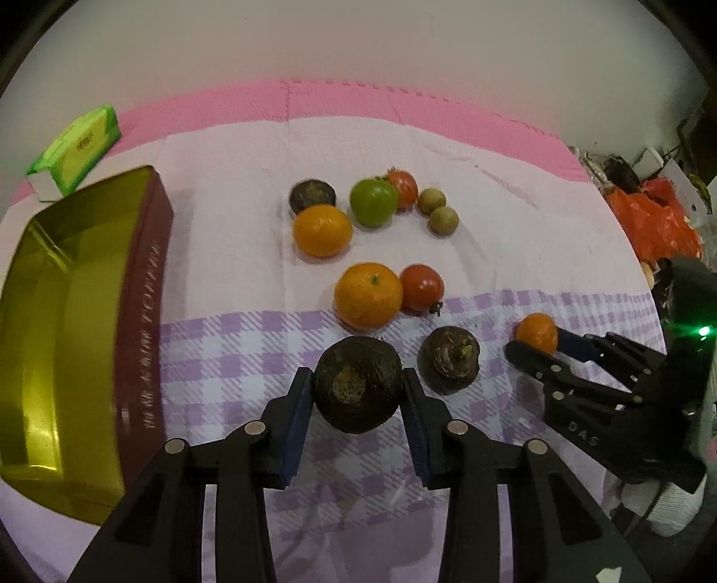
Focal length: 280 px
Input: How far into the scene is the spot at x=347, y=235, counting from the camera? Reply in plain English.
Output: The range from the camera to the spot at x=347, y=235 is 178 millimeters.
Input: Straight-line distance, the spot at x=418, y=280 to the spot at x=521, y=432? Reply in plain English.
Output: The straight-line distance between the spot at x=418, y=280 and the spot at x=521, y=432 is 132 millimeters.
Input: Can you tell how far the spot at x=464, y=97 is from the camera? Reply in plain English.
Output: From the viewpoint of this photo, the spot at x=464, y=97 is 371 millimeters away.
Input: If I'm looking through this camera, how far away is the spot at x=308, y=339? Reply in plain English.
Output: The estimated depth of the spot at x=308, y=339 from the camera is 163 millimeters.
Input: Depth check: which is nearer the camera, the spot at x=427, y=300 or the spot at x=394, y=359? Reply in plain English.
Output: Of the spot at x=427, y=300 and the spot at x=394, y=359, the one in front from the camera's view is the spot at x=394, y=359.
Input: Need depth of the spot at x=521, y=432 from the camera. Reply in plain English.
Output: Seen from the camera, the spot at x=521, y=432 lies at a depth of 156 millimeters.
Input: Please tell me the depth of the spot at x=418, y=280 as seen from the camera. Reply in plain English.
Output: The distance between the lens and the spot at x=418, y=280 is 166 millimeters.
